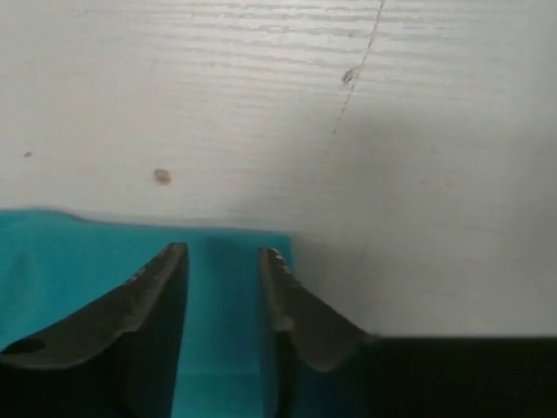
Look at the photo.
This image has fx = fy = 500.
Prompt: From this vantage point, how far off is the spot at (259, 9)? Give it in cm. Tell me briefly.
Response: Close to 16.0cm.

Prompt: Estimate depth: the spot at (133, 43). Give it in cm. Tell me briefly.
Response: I'd estimate 16.8cm.

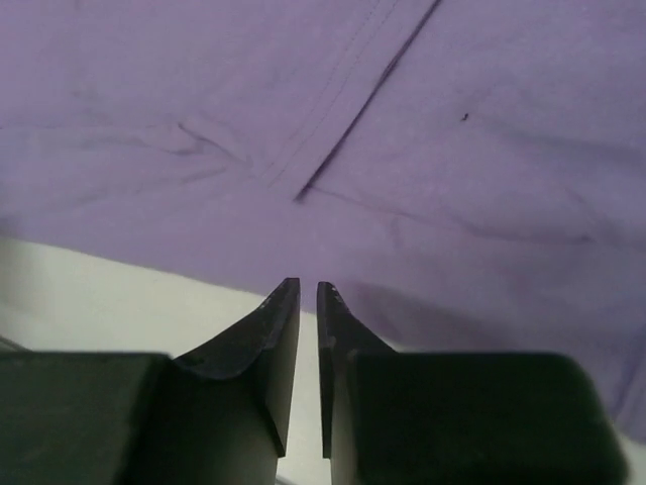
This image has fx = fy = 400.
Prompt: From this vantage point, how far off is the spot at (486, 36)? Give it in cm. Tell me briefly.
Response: Close to 14.7cm.

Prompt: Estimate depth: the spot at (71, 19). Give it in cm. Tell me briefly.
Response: I'd estimate 25.4cm.

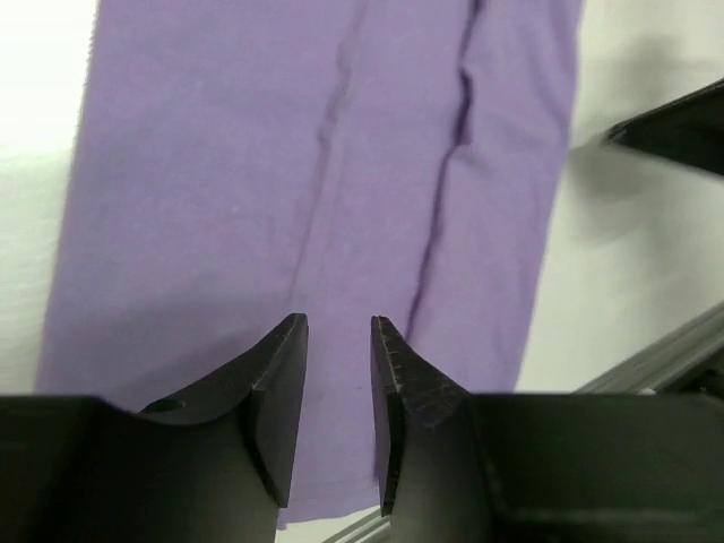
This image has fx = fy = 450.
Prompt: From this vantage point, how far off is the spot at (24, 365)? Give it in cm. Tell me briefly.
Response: Close to 15.8cm.

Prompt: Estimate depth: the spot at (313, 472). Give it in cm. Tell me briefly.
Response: I'd estimate 22.8cm.

